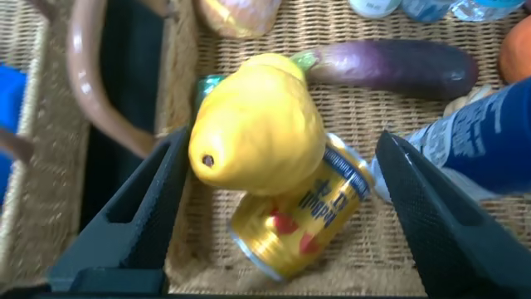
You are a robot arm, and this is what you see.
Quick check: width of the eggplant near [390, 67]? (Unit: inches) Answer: 1.6
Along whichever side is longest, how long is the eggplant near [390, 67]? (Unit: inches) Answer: 5.6
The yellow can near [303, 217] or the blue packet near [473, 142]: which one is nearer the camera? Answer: blue packet
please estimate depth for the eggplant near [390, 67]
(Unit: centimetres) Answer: 21.6
